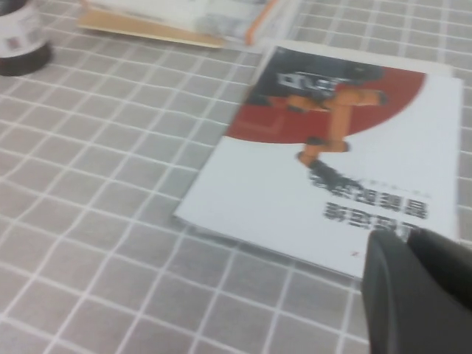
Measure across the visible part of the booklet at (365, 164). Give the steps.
True size ~ 21.2 cm
Endpoints: (219, 142), (455, 179)
Apparent size = sqrt((455 - 219)**2 + (179 - 142)**2) = 239 px
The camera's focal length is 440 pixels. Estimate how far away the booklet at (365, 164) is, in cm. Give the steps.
Distance from the camera = focal length * true size / apparent size = 440 * 21.2 / 239 = 39.0 cm
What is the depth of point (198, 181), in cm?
39.3
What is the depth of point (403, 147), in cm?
41.8
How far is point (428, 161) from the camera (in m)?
0.406
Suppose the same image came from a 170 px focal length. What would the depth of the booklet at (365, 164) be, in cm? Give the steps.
Distance from the camera = focal length * true size / apparent size = 170 * 21.2 / 239 = 15.1 cm
